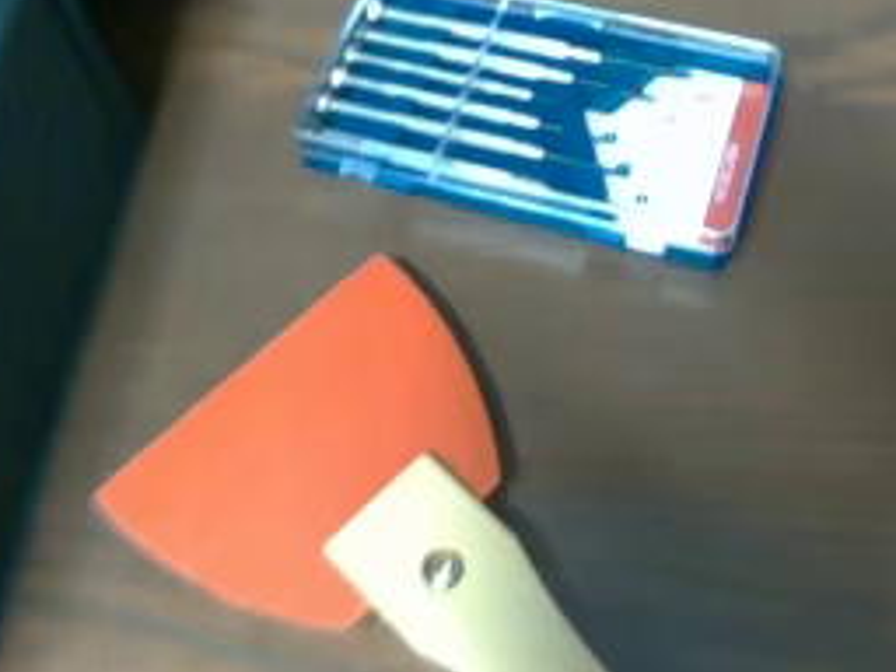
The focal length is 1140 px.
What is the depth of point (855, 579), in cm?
26.8
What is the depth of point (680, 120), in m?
0.329
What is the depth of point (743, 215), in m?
0.320
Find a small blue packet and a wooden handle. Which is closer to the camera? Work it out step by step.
Small blue packet: at (533, 106), depth ≈ 33.4 cm
Wooden handle: at (425, 551), depth ≈ 26.6 cm
Depths: 26.6 < 33.4
Closer: wooden handle
